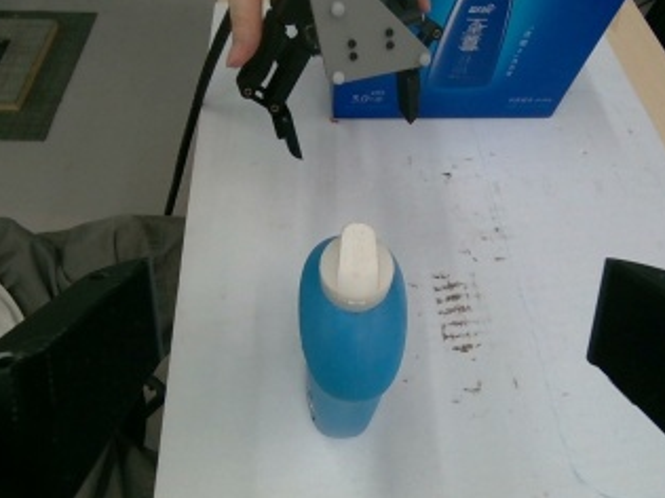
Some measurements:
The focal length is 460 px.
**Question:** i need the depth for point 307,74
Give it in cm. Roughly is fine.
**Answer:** ~54 centimeters

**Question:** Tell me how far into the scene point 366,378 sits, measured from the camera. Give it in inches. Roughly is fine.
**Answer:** ~8 inches

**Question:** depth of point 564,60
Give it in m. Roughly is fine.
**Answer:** ~0.45 meters

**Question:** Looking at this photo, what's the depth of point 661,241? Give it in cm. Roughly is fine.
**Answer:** ~44 centimeters

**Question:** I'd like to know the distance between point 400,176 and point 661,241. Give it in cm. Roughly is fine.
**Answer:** ~26 centimeters

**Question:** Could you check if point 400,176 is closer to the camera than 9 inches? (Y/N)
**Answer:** N

